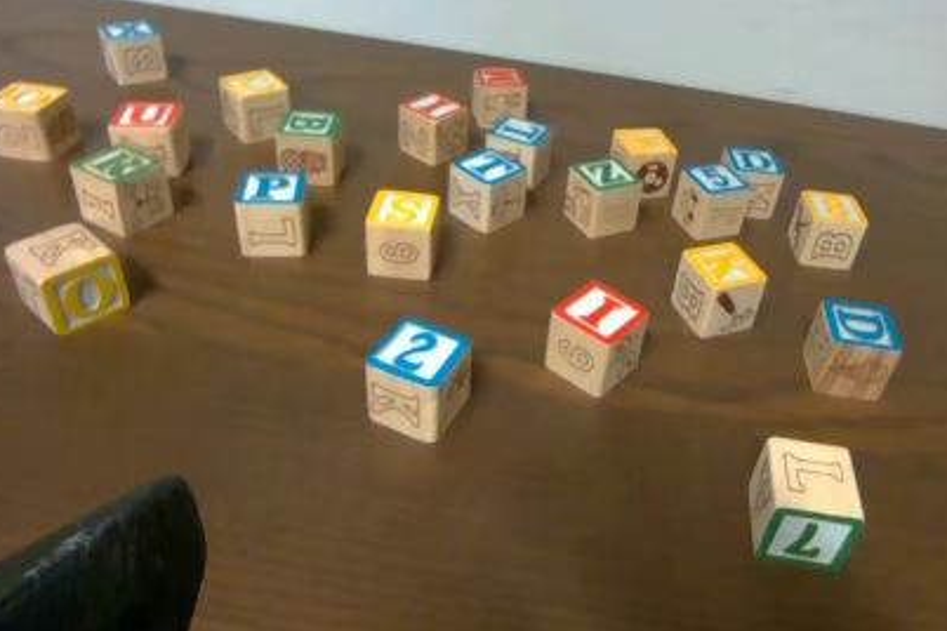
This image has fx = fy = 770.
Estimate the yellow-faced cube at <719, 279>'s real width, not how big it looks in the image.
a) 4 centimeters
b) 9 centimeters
a)
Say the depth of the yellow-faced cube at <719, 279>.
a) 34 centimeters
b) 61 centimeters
a)
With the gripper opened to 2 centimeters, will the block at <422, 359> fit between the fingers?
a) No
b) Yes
a)
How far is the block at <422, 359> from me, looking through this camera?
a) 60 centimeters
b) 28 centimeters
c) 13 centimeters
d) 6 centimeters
b)
